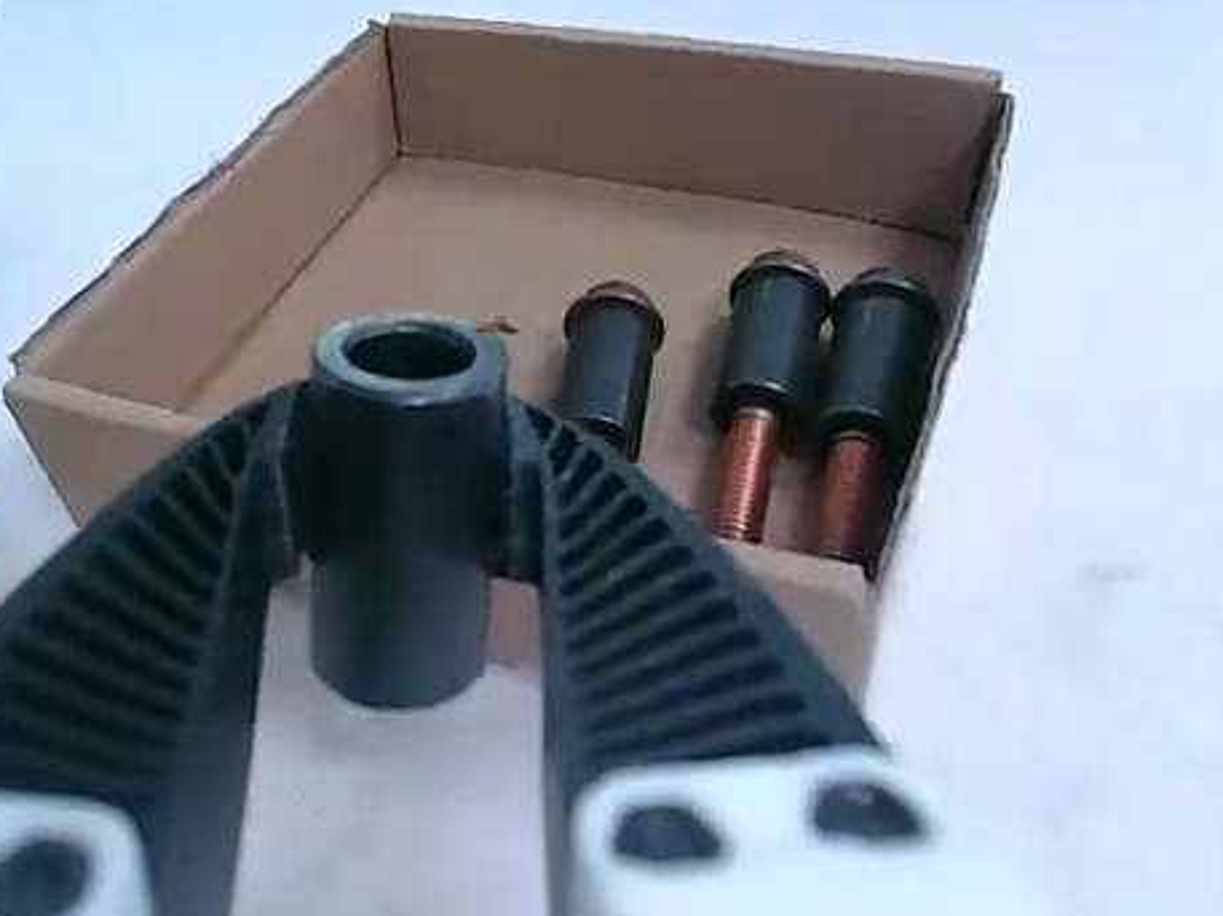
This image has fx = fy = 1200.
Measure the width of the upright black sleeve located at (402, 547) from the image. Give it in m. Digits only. 0.020
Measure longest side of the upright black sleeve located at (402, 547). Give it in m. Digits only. 0.041
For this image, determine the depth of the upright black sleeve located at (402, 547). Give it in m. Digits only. 0.116
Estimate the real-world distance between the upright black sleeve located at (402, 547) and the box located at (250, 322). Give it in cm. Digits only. 16.5
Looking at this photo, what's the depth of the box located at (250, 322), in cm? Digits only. 27.4
